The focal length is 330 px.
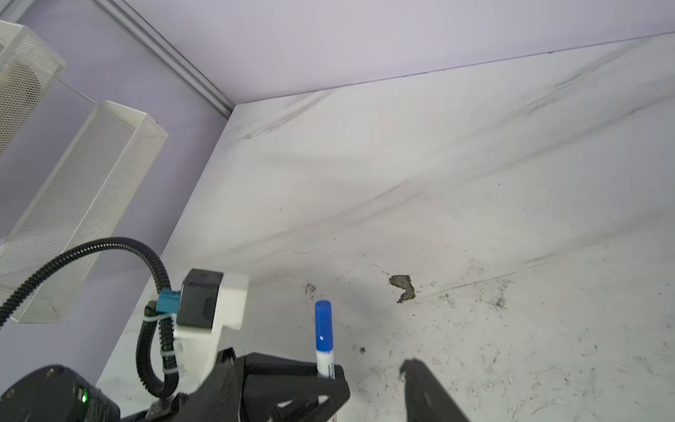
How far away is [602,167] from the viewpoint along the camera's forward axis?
0.964ft

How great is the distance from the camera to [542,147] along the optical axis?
1.076ft

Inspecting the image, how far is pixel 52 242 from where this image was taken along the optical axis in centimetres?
51.4

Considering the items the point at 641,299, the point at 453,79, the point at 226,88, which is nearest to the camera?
the point at 641,299

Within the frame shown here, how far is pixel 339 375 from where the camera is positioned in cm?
26.7

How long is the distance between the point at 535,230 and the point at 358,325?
0.19m

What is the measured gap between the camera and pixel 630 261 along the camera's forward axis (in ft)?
0.85

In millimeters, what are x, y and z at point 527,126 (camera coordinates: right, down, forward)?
(192, -82, 343)

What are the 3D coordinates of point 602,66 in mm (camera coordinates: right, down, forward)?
(254, -132, 326)

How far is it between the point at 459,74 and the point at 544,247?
0.749ft

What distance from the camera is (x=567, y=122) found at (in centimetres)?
32.3

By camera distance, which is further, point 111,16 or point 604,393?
point 111,16

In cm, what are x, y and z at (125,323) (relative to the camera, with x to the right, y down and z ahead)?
(-44.3, 21.8, 65.8)

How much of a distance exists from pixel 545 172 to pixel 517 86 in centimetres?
10.6

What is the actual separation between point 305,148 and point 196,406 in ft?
1.57

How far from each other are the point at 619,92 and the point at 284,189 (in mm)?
404

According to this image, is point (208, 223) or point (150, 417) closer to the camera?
point (150, 417)

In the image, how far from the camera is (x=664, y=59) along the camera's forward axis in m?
0.30

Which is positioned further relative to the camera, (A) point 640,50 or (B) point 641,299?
(A) point 640,50

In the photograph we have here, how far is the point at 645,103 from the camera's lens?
0.969 feet

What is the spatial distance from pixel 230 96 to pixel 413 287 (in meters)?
0.60

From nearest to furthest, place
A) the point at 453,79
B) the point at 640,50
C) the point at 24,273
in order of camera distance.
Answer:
1. the point at 640,50
2. the point at 453,79
3. the point at 24,273

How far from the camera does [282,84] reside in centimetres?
61.1
